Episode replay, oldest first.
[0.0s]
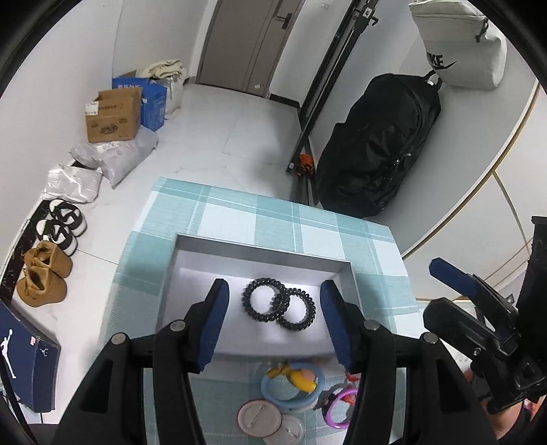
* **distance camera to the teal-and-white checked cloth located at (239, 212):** 0.30 m
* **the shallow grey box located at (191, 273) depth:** 0.21 m
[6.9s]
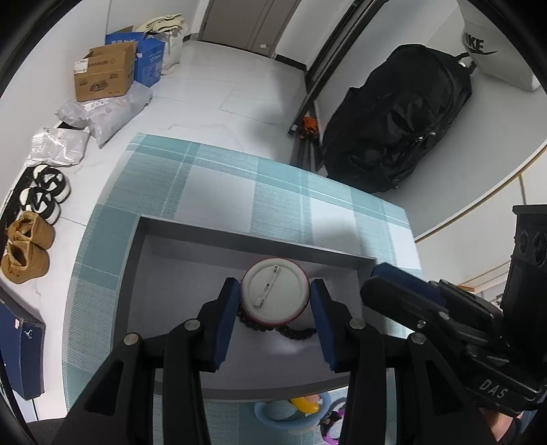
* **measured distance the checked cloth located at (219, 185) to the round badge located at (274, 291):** 0.14 m
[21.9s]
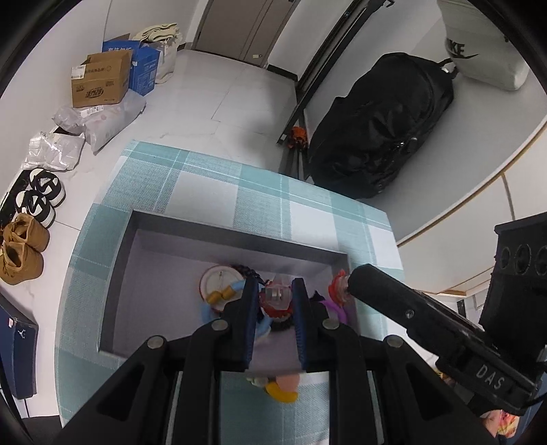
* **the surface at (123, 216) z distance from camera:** 0.17 m
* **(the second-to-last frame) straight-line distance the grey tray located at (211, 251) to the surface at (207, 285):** 0.03 m
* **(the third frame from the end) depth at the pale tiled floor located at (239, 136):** 1.28 m
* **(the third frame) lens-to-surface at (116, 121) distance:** 0.61 m
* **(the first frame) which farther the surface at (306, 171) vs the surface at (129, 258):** the surface at (306, 171)
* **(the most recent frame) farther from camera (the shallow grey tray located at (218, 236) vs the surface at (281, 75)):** the surface at (281, 75)
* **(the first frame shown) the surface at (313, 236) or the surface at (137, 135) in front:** the surface at (313, 236)
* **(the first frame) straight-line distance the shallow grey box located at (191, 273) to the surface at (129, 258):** 0.08 m
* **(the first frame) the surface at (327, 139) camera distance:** 1.06 m
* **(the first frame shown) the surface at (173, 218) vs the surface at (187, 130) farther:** the surface at (187, 130)
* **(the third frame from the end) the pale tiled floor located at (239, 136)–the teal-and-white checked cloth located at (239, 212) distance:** 1.17 m
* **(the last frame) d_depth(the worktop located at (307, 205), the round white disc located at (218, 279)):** 0.11 m
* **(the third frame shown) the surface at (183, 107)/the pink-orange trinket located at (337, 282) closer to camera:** the pink-orange trinket located at (337, 282)
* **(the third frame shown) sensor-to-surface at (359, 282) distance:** 0.10 m
